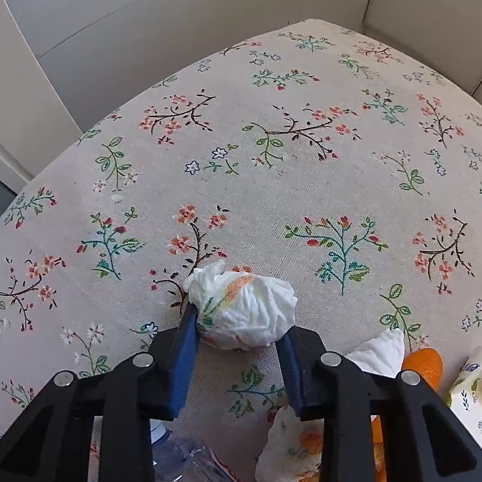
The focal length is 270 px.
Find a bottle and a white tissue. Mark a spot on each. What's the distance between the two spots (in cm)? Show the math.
Bottle: at (182, 460), depth ≈ 7.9 cm
White tissue: at (245, 310), depth ≈ 9.4 cm
Gap in the image plane ≈ 6.6 cm
Depth gap = 9.4 − 7.9 = 1.5 cm
Straight-line distance = √(gap in the image plane² + depth gap²) = √(6.6² + 1.5²) = 6.8 cm
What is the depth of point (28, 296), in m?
0.132
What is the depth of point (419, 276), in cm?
13.0
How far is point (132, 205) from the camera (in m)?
0.150
